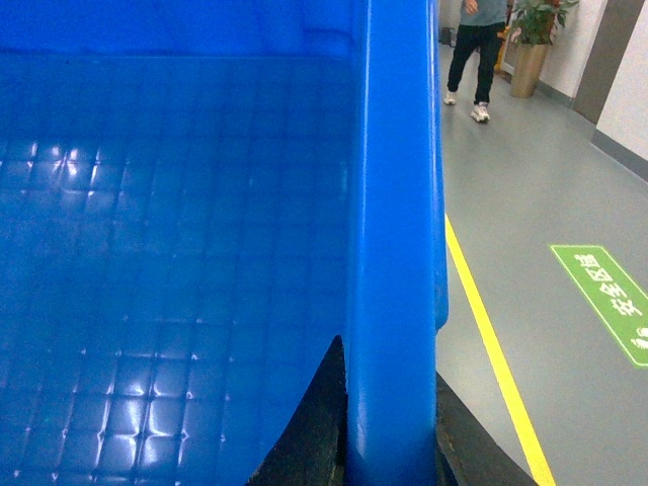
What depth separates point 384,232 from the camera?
79 mm

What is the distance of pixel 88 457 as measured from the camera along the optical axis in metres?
0.217

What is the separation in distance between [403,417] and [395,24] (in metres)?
0.087

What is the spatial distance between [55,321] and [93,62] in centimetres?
17.9

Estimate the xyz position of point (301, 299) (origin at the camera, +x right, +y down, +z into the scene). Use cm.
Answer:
(-1.8, 2.8, 23.4)

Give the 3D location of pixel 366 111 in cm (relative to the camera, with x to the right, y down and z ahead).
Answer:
(0.7, -3.0, 8.7)

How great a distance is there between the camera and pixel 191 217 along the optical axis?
25.2 centimetres

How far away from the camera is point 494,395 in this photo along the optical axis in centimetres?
131.8

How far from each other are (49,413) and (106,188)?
0.447 feet

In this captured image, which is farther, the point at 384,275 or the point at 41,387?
the point at 41,387

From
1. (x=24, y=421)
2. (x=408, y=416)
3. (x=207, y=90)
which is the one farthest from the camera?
(x=207, y=90)

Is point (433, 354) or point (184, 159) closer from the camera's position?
point (433, 354)

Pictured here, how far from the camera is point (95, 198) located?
25.9 centimetres

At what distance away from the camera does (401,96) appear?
0.291 ft

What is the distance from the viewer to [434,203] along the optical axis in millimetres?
80

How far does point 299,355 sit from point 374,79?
169 millimetres

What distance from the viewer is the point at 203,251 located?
0.246m
